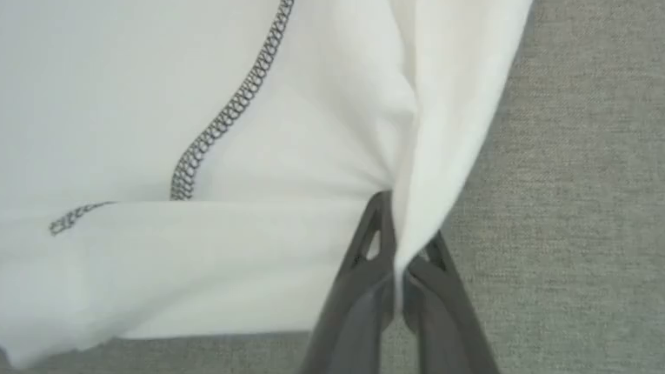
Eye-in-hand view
[INFO] camera-to-fabric at pixel (173, 71) distance: 18.6 centimetres.
[INFO] lens-to-point at (522, 82) distance: 15.9 centimetres.
[INFO] the point at (586, 331) camera range: 14.0 centimetres.
